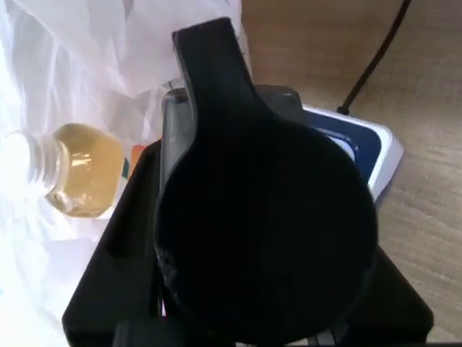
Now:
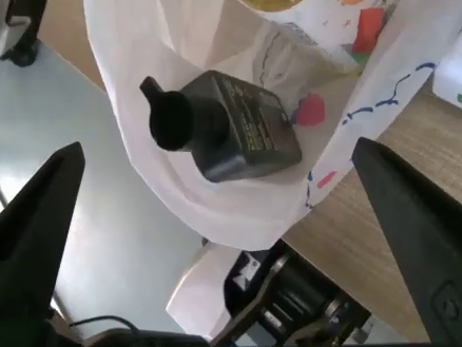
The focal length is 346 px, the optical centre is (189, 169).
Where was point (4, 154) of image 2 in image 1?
out of view
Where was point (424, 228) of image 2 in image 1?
on the gripper
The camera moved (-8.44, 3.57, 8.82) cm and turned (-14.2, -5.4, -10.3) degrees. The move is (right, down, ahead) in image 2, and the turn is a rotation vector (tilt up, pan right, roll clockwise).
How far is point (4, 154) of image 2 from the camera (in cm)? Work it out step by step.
Same point in image 1: out of view, so can't triangulate
Depth by eye ≈ 227.5 cm
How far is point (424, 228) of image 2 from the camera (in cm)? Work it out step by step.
Same point in image 1: it moves with the camera, so can't triangulate
Depth by eye ≈ 8.2 cm
